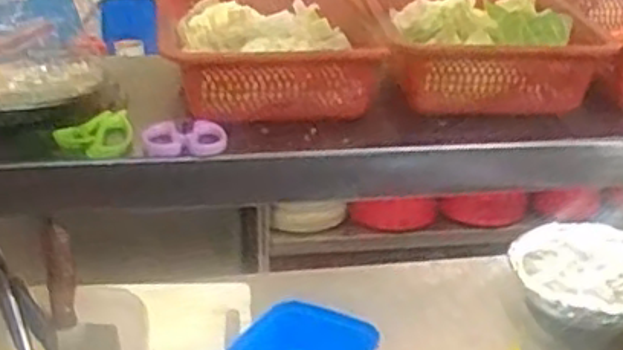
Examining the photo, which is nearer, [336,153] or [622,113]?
[336,153]

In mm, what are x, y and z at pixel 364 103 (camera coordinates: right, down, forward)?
(51, -69, 833)

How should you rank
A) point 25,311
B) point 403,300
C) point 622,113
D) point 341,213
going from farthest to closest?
point 341,213 → point 403,300 → point 25,311 → point 622,113

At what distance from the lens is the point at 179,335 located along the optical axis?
130.2 centimetres

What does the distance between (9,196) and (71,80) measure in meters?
0.14

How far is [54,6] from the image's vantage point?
0.86 m

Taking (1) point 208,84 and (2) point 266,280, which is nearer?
(1) point 208,84

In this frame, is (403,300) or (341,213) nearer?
(403,300)

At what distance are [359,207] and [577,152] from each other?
142.4cm

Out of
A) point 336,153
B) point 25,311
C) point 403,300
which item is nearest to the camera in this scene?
point 336,153

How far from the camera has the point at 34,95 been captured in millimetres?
781

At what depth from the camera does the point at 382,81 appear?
2.659ft

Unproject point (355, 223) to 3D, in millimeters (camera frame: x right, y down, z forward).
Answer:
(113, 127, 2264)

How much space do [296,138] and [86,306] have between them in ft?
1.43

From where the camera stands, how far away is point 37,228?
3.467ft

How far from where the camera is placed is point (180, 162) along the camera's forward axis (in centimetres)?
77.1

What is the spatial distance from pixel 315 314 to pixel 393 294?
250 mm

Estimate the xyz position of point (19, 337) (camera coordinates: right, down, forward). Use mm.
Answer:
(-359, 198, 1082)

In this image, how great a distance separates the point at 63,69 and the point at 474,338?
2.374ft

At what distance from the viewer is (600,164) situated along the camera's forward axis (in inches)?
32.69

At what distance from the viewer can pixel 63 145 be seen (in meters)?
0.76

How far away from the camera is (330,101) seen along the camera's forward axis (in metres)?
0.83

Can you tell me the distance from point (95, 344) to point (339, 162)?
0.47 m
